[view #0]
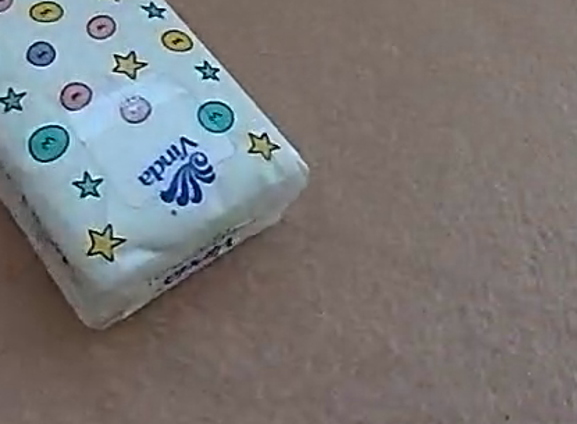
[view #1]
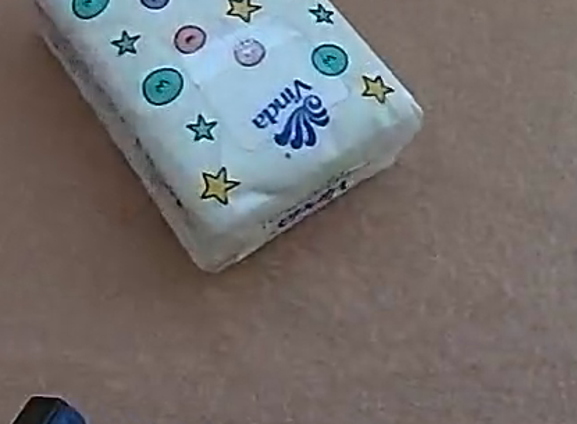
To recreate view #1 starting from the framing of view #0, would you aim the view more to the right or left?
left

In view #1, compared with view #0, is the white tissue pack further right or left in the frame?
right

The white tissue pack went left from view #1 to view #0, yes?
yes

